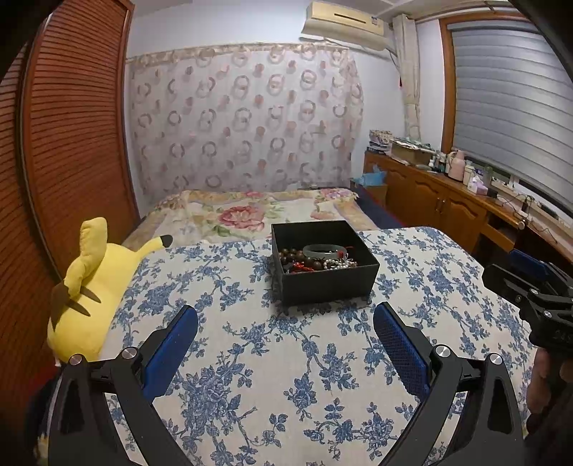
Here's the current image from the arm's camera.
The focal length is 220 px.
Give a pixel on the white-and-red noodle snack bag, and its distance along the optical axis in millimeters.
No white-and-red noodle snack bag visible

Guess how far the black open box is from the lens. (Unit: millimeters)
269 mm

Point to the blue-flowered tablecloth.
column 287, row 376

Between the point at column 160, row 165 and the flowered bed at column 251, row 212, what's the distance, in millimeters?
1314 mm

